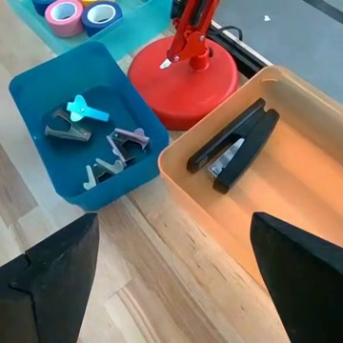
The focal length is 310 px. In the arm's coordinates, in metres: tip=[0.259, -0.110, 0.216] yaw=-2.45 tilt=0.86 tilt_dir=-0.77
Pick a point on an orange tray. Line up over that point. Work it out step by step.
Orange tray: pixel (336, 191)
Going straight down, the gripper lands at: (190, 298)
Offset right in the picture ≈ 0.167 m
Offset up in the picture ≈ 0.109 m
Picture right, in the arm's axes = (cos(yaw), sin(yaw)) = (cos(-2.45), sin(-2.45)) = (-0.770, -0.638)
Picture up, in the arm's axes = (-sin(yaw), cos(yaw)) = (0.638, -0.770)
Move = offset right × picture right + offset up × picture up = 0.167 × (-0.770, -0.638) + 0.109 × (0.638, -0.770) = (-0.059, -0.190) m
Target = tip + move = (0.259, -0.110) + (-0.059, -0.190) = (0.200, -0.300) m
Length of the move = √((-0.059)² + (-0.190)²) = 0.199 m
Already lined up (within 0.02 m)? 0.199 ≥ 0.02, so no
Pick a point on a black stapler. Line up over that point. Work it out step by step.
Black stapler: pixel (235, 148)
Going straight down, the gripper lands at: (190, 298)
Offset right in the picture ≈ 0.060 m
Offset up in the picture ≈ 0.152 m
Picture right, in the arm's axes = (cos(yaw), sin(yaw)) = (cos(-2.45), sin(-2.45)) = (-0.770, -0.638)
Picture up, in the arm's axes = (-sin(yaw), cos(yaw)) = (0.638, -0.770)
Move = offset right × picture right + offset up × picture up = 0.060 × (-0.770, -0.638) + 0.152 × (0.638, -0.770) = (0.051, -0.155) m
Target = tip + move = (0.259, -0.110) + (0.051, -0.155) = (0.310, -0.265) m
Length of the move = √(0.051² + (-0.155)²) = 0.163 m
Already lined up (within 0.02 m)? 0.163 ≥ 0.02, so no
